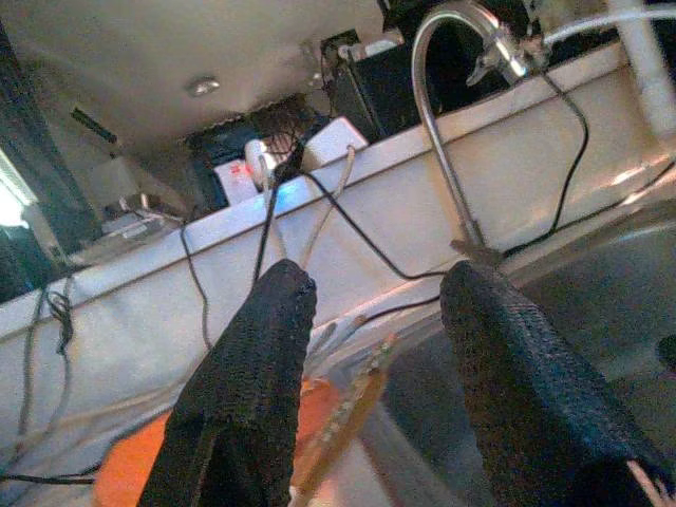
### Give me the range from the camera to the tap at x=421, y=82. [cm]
roughly 53.7 centimetres

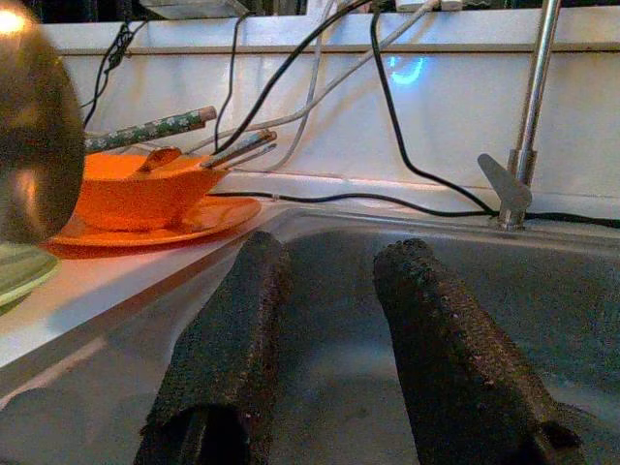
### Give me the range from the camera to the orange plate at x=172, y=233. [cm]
roughly 33.5 centimetres

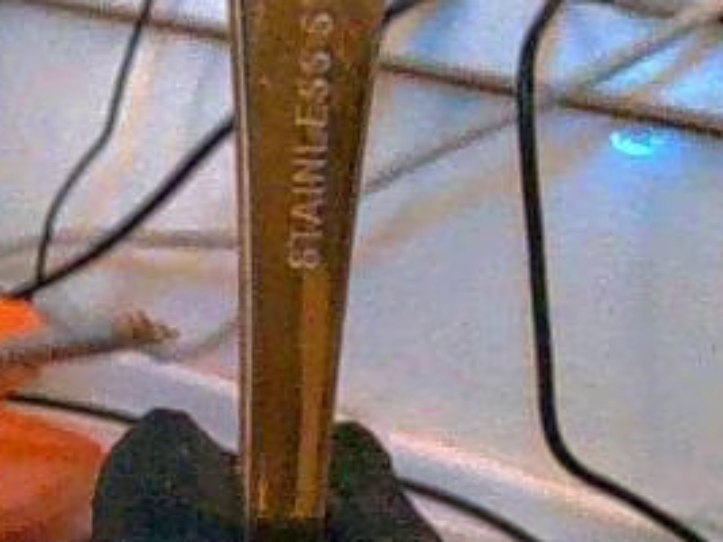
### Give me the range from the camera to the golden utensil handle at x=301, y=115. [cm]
roughly 7.3 centimetres

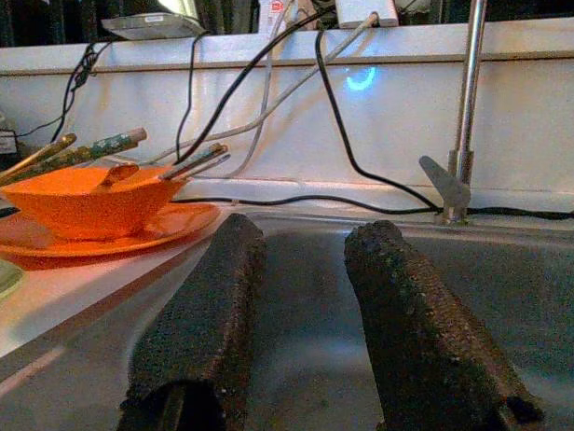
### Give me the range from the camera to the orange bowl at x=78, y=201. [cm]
roughly 30.2 centimetres

